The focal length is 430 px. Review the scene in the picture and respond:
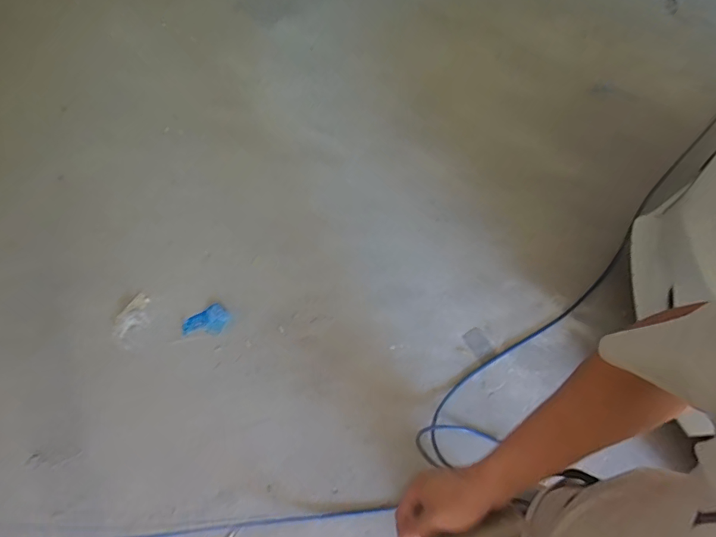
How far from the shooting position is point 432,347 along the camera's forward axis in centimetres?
148.5

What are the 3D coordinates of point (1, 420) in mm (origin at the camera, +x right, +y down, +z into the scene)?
(-1185, 507, 1393)

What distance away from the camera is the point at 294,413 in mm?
1393

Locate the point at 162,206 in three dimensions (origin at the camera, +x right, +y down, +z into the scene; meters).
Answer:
(-0.930, -0.295, 2.015)

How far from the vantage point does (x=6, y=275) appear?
1.801m

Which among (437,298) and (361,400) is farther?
(437,298)

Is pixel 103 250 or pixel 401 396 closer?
pixel 401 396

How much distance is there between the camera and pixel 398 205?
1896 millimetres

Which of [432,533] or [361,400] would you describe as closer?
[432,533]

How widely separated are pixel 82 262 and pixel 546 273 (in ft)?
6.453

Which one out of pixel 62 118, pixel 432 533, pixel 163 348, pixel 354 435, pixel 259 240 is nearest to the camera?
pixel 432 533

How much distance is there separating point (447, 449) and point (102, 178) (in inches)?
77.49

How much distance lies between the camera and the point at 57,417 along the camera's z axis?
1.413 metres

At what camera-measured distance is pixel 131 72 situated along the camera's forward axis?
2.157 meters

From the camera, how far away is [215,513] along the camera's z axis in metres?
1.191

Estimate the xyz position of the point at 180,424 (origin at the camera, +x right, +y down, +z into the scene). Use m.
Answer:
(-0.546, 0.479, 1.303)

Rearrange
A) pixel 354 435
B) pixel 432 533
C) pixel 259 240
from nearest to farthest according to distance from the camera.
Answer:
pixel 432 533 < pixel 354 435 < pixel 259 240

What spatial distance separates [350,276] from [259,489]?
75.1cm

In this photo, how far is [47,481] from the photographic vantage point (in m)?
1.247

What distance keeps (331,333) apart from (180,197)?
3.541 feet

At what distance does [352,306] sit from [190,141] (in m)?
1.221

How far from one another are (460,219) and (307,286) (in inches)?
28.04

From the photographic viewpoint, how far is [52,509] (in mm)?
1167
